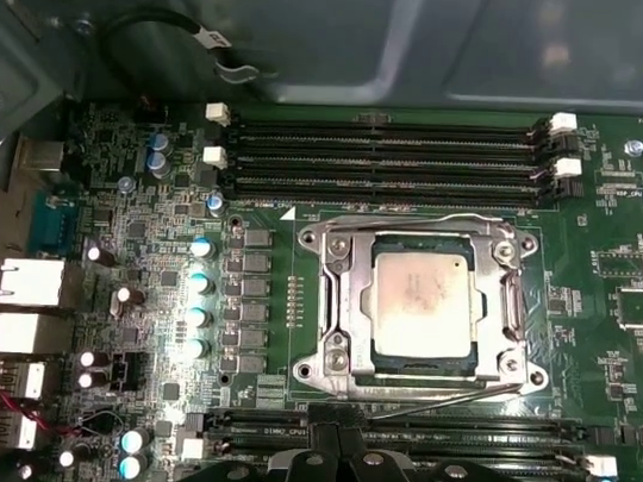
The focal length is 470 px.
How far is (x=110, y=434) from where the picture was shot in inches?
7.20

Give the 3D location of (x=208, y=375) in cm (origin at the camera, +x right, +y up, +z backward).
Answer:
(-4.6, -5.5, -19.0)

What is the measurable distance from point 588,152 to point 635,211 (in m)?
0.032

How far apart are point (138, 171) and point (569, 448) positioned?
8.29 inches

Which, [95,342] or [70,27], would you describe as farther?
[95,342]

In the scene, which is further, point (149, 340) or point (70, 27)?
point (149, 340)

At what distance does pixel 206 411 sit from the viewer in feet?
0.612

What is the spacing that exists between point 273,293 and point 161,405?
6.4 cm

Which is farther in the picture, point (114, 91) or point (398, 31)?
point (114, 91)

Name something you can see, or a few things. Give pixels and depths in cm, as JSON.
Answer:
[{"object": "silvery cpu cover", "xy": [343, 298], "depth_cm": 19.3}]

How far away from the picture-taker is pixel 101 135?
0.212 meters

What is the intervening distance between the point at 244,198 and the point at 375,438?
0.112 metres

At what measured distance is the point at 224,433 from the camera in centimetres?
17.7

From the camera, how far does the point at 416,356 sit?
0.611ft

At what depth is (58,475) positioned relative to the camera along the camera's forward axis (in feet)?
0.589

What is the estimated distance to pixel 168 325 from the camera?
0.636ft

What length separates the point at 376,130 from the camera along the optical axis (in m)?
0.212

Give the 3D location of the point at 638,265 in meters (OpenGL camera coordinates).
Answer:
(0.137, -0.011, -0.205)
